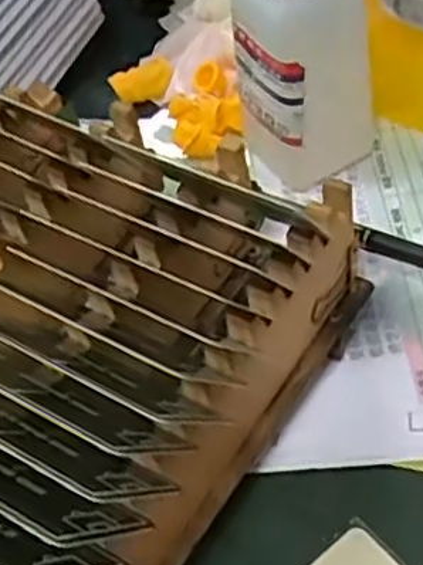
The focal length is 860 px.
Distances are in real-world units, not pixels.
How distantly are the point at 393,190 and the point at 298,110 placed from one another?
0.224ft

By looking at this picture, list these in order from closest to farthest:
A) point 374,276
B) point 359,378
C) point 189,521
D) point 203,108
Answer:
point 189,521 < point 359,378 < point 374,276 < point 203,108

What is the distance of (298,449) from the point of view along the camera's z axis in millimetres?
344

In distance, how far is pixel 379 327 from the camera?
0.376 meters

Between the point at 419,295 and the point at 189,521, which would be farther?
the point at 419,295

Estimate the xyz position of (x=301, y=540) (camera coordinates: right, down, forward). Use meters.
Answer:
(0.034, 0.097, 0.324)

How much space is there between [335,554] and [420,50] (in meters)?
0.248

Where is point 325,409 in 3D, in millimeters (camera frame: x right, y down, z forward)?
(47, 53, 353)

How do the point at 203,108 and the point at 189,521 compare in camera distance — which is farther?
the point at 203,108

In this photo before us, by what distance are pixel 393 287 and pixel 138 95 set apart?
0.648 ft

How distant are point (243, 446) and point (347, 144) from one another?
0.594 ft

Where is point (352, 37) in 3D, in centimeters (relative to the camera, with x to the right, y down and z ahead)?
(6.6, -11.5, 39.9)

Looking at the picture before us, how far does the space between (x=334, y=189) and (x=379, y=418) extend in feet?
0.315

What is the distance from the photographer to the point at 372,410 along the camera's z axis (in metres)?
0.351

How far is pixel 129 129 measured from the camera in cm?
37.9

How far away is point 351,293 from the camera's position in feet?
1.196

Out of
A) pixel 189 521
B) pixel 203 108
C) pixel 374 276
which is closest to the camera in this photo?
pixel 189 521

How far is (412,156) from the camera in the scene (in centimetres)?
43.6

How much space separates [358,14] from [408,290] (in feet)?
0.423

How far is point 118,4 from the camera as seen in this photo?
537 millimetres

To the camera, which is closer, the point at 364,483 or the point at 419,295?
the point at 364,483

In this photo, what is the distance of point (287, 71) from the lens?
382mm

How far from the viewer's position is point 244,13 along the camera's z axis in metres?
0.384
